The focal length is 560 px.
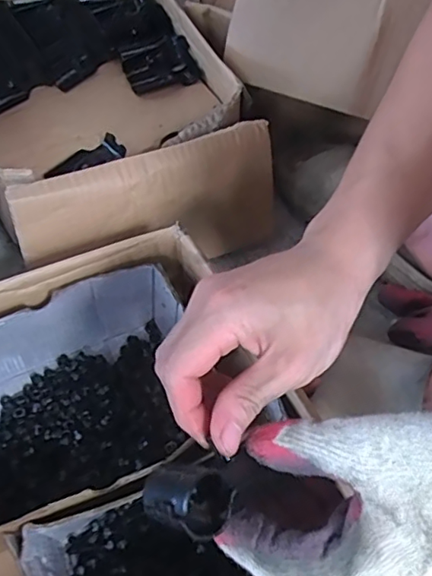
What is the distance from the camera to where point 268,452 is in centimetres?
29.0

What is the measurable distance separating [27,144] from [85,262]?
211mm

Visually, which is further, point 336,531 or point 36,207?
point 36,207

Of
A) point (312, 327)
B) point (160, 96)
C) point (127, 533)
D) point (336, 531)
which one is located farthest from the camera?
point (160, 96)

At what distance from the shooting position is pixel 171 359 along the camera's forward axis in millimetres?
288

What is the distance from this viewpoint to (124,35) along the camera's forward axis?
0.663m

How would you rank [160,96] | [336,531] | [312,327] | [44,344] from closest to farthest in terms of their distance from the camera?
[336,531] < [312,327] < [44,344] < [160,96]

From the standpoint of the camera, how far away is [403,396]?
1.470ft

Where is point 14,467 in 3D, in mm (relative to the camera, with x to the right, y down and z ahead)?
(-162, 144, 457)

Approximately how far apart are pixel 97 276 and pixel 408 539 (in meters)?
0.297

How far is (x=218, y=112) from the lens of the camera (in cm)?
55.4

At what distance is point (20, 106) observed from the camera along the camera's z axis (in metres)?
0.622

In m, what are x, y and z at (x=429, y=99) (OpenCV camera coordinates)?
(0.131, -0.116, 0.336)

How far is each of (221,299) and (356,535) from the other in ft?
0.410

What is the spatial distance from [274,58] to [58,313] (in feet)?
1.173

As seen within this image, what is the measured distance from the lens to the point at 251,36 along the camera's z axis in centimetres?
58.7

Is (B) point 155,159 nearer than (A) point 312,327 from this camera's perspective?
No

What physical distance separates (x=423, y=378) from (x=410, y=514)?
0.217 meters

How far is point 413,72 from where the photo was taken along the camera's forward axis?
35.2cm

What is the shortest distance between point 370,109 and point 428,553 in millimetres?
474

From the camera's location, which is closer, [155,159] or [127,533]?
[127,533]

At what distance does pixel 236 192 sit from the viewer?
1.836 feet

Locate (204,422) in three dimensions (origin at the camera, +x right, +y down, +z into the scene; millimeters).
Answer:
(-6, 69, 294)
